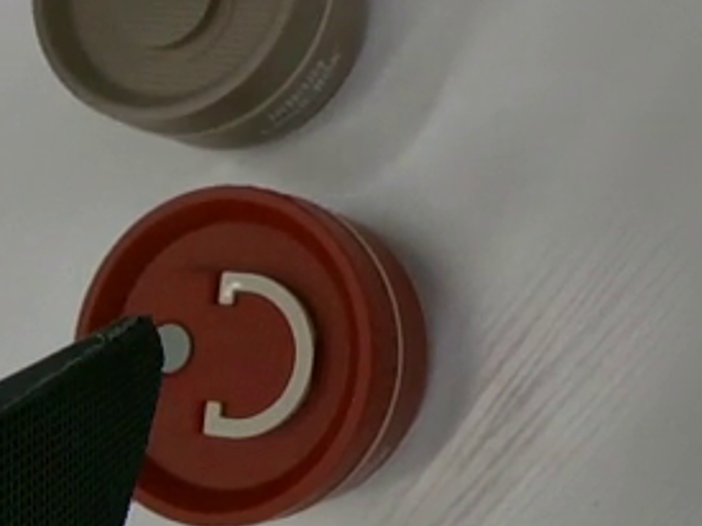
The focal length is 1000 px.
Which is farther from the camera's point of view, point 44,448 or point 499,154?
point 499,154

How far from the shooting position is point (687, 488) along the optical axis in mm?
338

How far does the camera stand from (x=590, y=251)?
1.181ft

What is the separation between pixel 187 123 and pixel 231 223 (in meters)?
0.045

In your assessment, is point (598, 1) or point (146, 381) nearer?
point (146, 381)

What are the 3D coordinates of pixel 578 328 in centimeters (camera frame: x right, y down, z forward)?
(8.3, 2.4, 35.9)

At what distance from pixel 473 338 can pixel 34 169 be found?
218 mm

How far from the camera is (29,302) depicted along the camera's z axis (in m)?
0.457

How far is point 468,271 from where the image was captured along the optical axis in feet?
1.240

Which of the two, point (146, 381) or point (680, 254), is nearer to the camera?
point (146, 381)

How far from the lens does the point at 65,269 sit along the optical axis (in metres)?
0.452

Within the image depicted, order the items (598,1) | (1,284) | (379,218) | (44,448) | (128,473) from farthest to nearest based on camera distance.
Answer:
(1,284), (379,218), (598,1), (128,473), (44,448)

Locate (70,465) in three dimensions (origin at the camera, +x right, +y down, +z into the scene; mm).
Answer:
(-33, 24, 125)

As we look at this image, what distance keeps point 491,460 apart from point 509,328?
1.92 inches

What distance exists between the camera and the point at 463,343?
0.376 meters

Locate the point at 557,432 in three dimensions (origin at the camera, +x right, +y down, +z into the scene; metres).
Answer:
(0.075, 0.061, 0.358)

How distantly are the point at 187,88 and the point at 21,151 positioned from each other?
5.16 inches

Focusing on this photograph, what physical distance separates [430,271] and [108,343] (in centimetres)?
25.4

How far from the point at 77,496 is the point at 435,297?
26.4 cm

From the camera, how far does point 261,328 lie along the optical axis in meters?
0.343

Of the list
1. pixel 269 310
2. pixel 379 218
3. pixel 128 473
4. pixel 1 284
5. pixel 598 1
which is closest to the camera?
pixel 128 473

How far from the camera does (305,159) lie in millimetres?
411

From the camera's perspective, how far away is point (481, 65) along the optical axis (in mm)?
385
